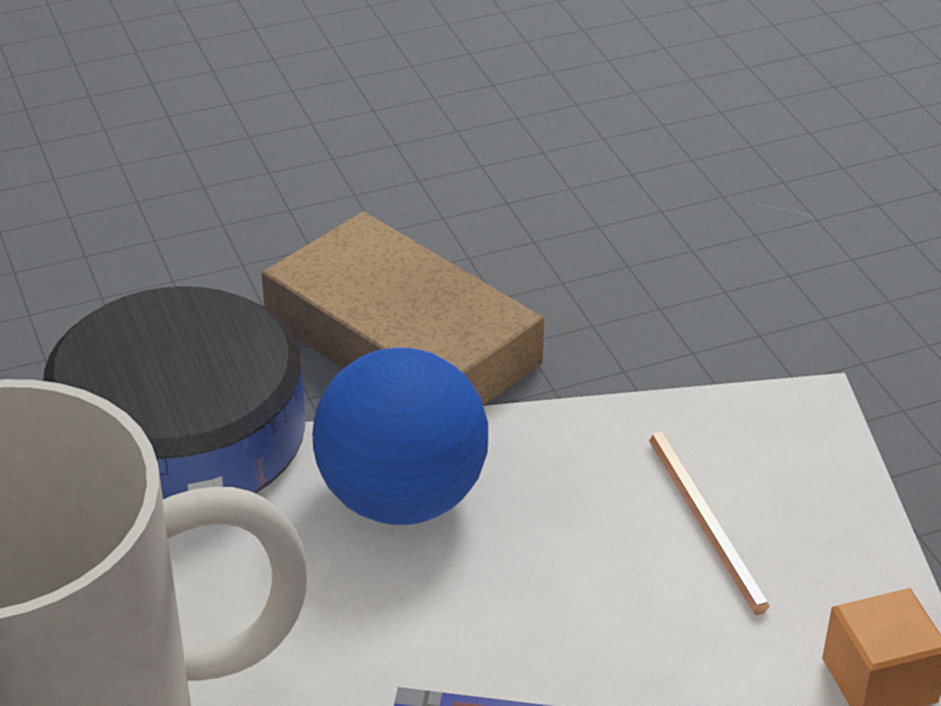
which one closer to camera, the mug near column 129, row 598 or the box near column 401, row 305? Answer: That's the mug.
The can near column 194, row 382 is how far from the camera in m? Answer: The can near column 194, row 382 sits about 0.632 meters away.
Can you tell how far point column 901, row 607 is from the camera in m? Answer: Depth: 0.571 meters.
the depth at the ball near column 400, row 435 in m? Answer: Maybe 0.594 meters.
distance camera point column 239, row 403
Use m. Answer: 0.625 meters.
What's the camera depth reading for point column 94, row 360 in m? Answer: Roughly 0.640 meters from the viewpoint.
